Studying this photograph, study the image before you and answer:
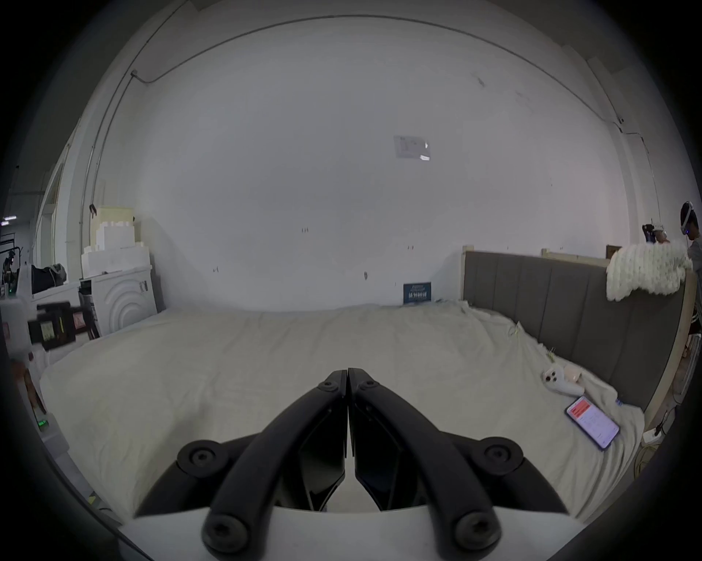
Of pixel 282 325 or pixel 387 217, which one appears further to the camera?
pixel 387 217

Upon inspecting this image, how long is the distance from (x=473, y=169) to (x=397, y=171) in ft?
1.785

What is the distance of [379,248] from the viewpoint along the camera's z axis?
1.189 metres

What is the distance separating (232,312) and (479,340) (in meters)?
1.271

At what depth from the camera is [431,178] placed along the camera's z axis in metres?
1.118

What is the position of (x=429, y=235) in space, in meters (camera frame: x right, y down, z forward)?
(0.471, -0.272, 1.177)

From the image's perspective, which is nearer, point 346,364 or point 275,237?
point 346,364

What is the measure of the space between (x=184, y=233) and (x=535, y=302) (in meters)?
1.988

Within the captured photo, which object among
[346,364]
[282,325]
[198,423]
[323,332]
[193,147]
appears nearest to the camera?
[198,423]

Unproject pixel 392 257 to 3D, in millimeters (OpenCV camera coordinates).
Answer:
(238, -139, 1197)

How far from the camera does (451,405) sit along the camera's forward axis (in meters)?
0.372

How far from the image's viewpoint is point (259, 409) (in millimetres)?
391

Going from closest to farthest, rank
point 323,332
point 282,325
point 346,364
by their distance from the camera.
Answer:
point 346,364, point 323,332, point 282,325

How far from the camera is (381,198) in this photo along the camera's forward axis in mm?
1142

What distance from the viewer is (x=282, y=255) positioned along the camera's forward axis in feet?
3.906

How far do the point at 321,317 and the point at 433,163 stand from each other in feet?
3.716

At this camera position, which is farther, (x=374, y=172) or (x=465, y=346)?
(x=374, y=172)

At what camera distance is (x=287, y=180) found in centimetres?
111.6

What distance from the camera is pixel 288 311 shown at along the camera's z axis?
3.741 ft

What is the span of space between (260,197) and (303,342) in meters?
0.915

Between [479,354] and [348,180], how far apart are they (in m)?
1.084

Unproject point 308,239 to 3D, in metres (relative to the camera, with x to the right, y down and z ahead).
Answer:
(-0.249, -0.240, 1.178)

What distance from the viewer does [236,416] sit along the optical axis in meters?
0.358
